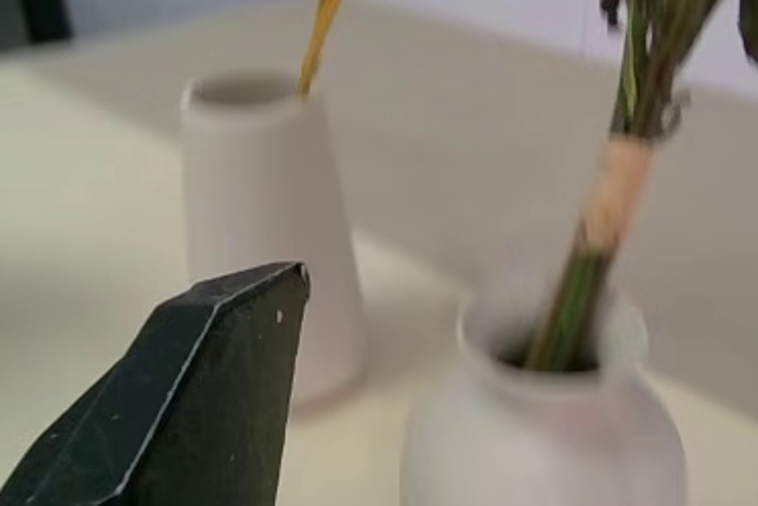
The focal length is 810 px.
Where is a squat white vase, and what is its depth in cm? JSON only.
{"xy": [263, 192], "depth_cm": 31.4}
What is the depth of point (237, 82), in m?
0.338
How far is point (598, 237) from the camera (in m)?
0.198
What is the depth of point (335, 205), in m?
0.341
